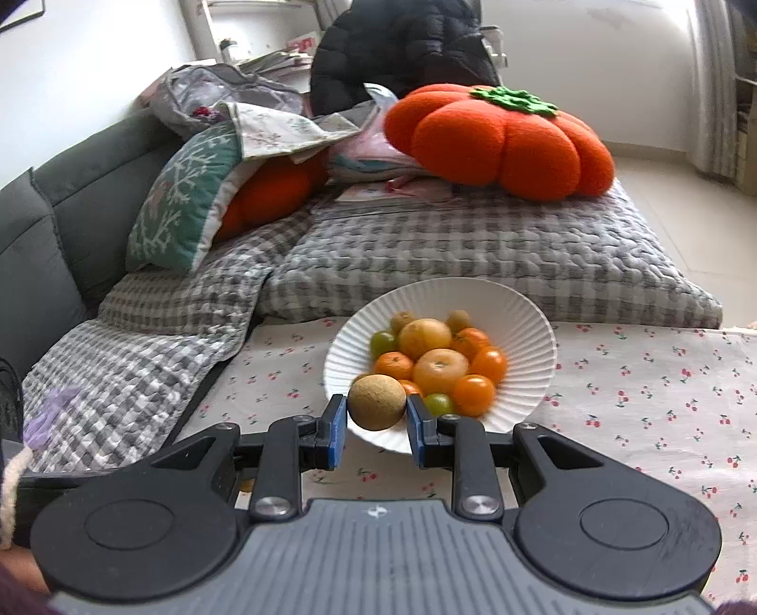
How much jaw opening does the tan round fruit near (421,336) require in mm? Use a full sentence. To grasp the tan round fruit near (421,336), the gripper must open about 30 mm.
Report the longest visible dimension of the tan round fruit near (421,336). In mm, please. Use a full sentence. The overall length of the tan round fruit near (421,336) works out to 50 mm.
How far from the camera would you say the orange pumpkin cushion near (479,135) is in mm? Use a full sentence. From the viewpoint of this photo, the orange pumpkin cushion near (479,135) is 377 mm away.
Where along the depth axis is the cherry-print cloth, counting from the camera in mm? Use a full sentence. From the look of it, the cherry-print cloth is 239 mm from the camera.
